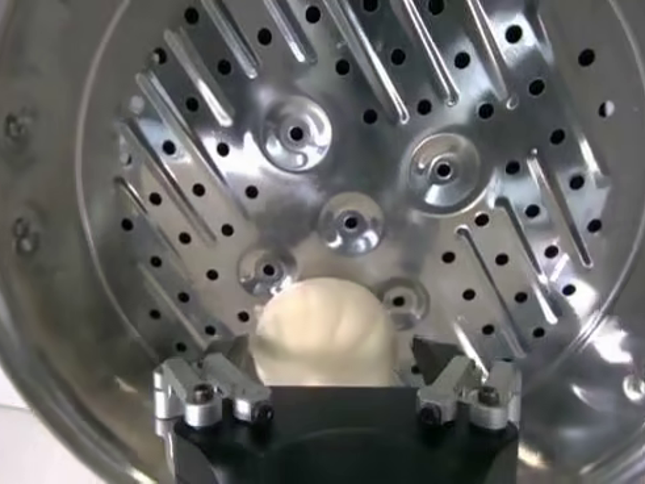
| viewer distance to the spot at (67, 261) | 0.208 metres |
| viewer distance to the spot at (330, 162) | 0.216 metres |
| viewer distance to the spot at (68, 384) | 0.191 metres |
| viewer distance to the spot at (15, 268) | 0.178 metres |
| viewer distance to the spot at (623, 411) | 0.201 metres |
